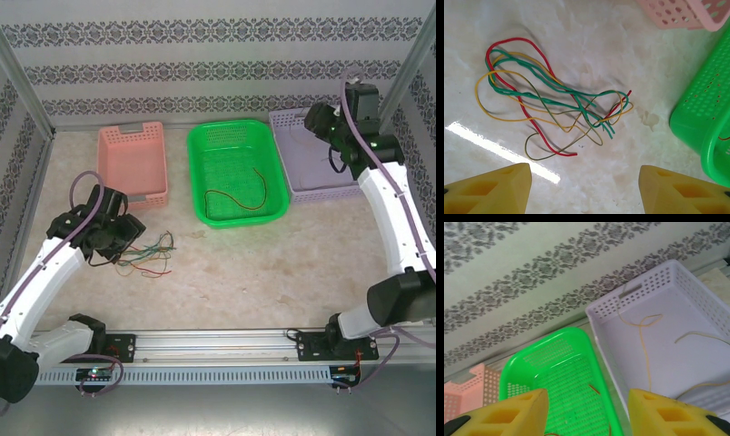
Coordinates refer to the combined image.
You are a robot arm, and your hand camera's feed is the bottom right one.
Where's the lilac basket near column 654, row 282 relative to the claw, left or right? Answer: right
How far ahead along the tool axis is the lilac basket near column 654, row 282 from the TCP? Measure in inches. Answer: around 15.7 in
